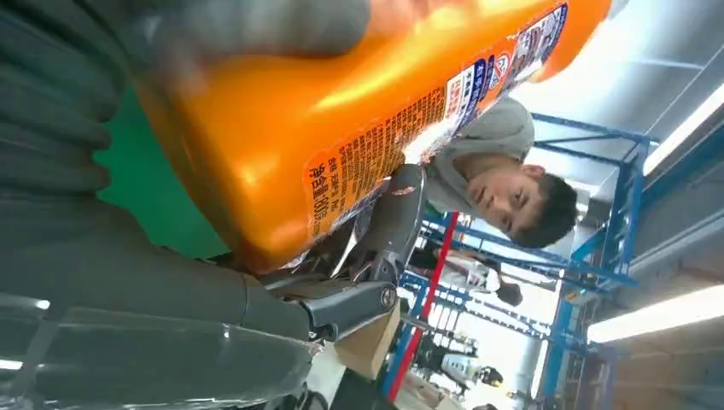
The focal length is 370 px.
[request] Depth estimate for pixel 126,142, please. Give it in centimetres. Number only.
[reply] 28
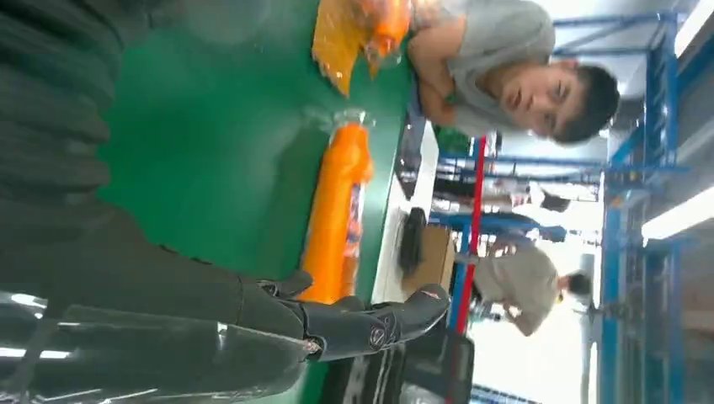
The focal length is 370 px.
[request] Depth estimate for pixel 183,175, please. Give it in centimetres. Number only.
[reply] 29
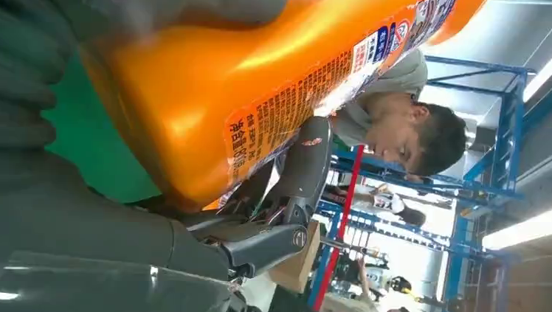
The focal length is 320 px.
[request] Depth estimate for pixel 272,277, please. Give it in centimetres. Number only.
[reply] 103
